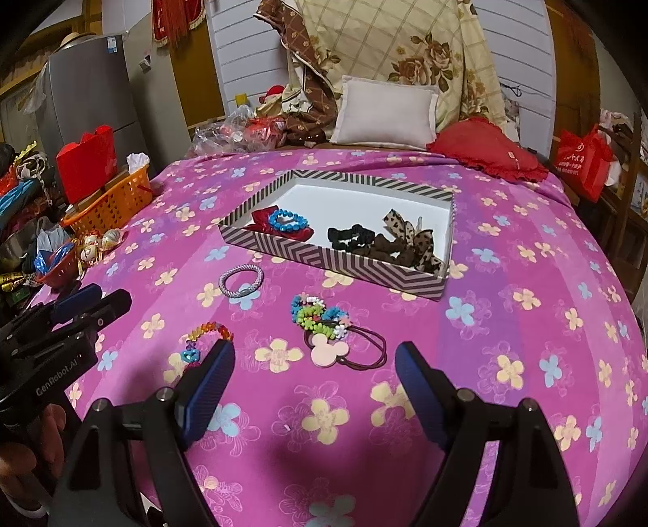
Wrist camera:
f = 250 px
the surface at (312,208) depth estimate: 0.425 m
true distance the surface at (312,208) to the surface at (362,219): 0.097 m
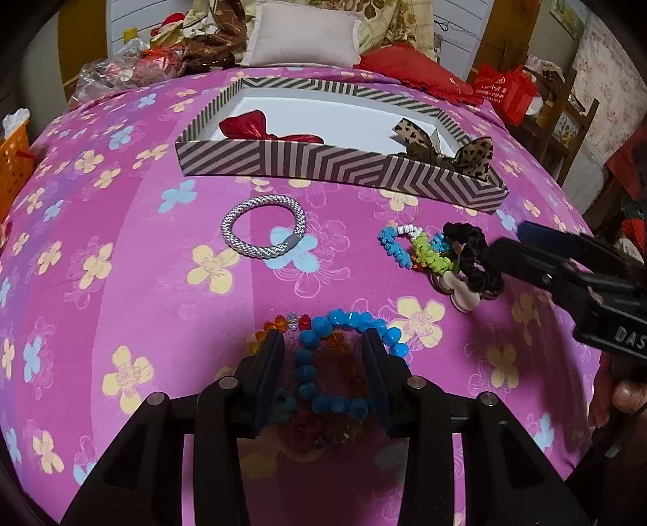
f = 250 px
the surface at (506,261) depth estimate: 0.106 m
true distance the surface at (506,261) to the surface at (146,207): 0.260 m
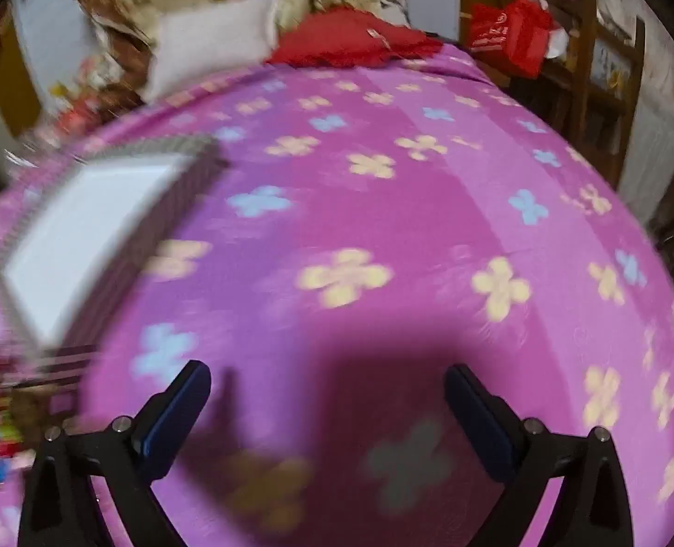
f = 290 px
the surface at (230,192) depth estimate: 0.208 m
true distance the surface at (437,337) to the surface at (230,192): 0.182 m
